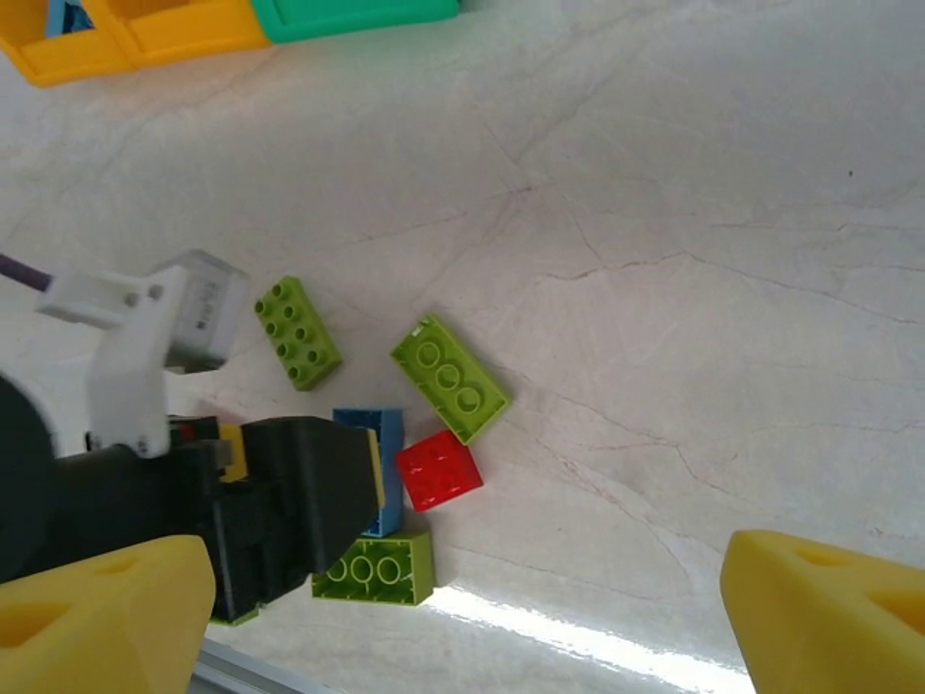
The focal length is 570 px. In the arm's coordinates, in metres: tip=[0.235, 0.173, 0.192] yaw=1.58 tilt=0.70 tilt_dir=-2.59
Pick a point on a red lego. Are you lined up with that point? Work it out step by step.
Red lego: pixel (438, 469)
Where the gripper would land, going straight down: (621, 472)
Gap right in the picture ≈ -0.085 m
Gap up in the picture ≈ 0.000 m
Picture right, in the arm's axes = (cos(yaw), sin(yaw)) = (cos(1.58), sin(1.58)) = (-0.009, 1.000)
Picture up, in the arm's axes = (-sin(yaw), cos(yaw)) = (-1.000, -0.009)
Move = gap right * picture right + gap up * picture up = -0.085 * (-0.009, 1.000) + 0.000 * (-1.000, -0.009) = (0.001, -0.085) m
Target = tip + move = (0.235, 0.173) + (0.001, -0.085) = (0.236, 0.088) m
Length of the move = sqrt(0.001^2 + (-0.085)^2) = 0.085 m
Lined up (within 0.02 m)? 0.085 >= 0.02, so no
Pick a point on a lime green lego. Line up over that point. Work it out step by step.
Lime green lego: pixel (307, 350)
Where the gripper would land, going straight down: (621, 472)
Gap right in the picture ≈ -0.172 m
Gap up in the picture ≈ 0.065 m
Picture right, in the arm's axes = (cos(yaw), sin(yaw)) = (cos(1.58), sin(1.58)) = (-0.009, 1.000)
Picture up, in the arm's axes = (-sin(yaw), cos(yaw)) = (-1.000, -0.009)
Move = gap right * picture right + gap up * picture up = -0.172 * (-0.009, 1.000) + 0.065 * (-1.000, -0.009) = (-0.063, -0.173) m
Target = tip + move = (0.235, 0.173) + (-0.063, -0.173) = (0.172, 0.000) m
Length of the move = sqrt((-0.063)^2 + (-0.173)^2) = 0.184 m
Lined up before the move (within 0.02 m)? 0.184 >= 0.02, so no
